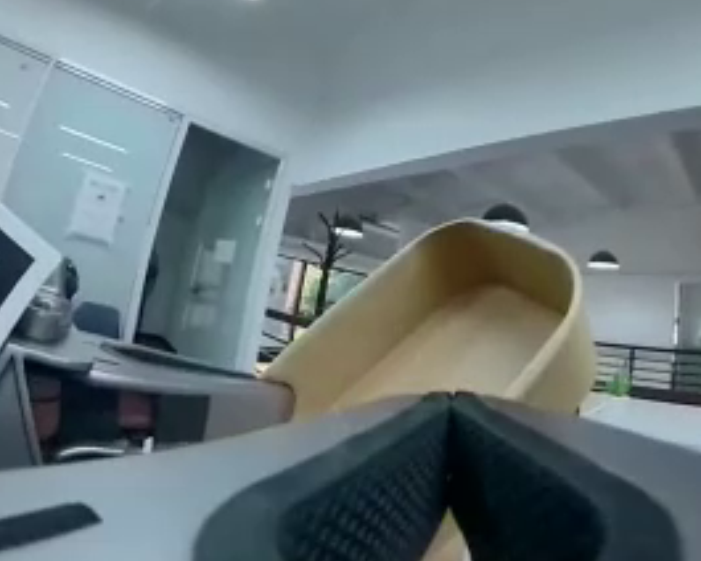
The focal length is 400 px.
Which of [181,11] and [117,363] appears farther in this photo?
[181,11]

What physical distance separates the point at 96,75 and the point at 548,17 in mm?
3166

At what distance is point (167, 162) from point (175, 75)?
2.364ft

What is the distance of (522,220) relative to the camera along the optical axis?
11.845 ft

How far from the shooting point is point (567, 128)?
5.247 feet

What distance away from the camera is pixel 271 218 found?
3564mm

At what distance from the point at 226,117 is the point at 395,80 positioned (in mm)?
1488

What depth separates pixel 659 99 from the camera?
1228 mm

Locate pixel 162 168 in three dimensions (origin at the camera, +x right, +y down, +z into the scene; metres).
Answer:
(-1.487, -0.819, 3.000)

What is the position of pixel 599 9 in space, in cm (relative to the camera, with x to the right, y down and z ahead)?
(123.7, -138.4, 147.0)

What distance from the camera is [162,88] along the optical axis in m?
2.92

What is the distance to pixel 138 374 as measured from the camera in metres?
0.16

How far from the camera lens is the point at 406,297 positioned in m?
0.21

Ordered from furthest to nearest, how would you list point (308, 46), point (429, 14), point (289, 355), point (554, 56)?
point (308, 46) > point (429, 14) > point (554, 56) > point (289, 355)

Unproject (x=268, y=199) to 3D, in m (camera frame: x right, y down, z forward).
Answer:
(-0.746, -0.703, 3.569)

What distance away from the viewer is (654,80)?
1.25 meters

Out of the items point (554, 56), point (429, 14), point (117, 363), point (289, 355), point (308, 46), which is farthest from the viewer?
point (308, 46)

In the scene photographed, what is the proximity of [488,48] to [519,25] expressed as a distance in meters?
0.25

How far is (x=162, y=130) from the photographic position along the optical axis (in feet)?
9.72

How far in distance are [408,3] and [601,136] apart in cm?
219.5

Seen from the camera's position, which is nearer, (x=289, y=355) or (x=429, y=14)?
(x=289, y=355)

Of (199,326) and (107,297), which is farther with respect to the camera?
(199,326)

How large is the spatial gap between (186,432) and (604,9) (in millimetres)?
2329
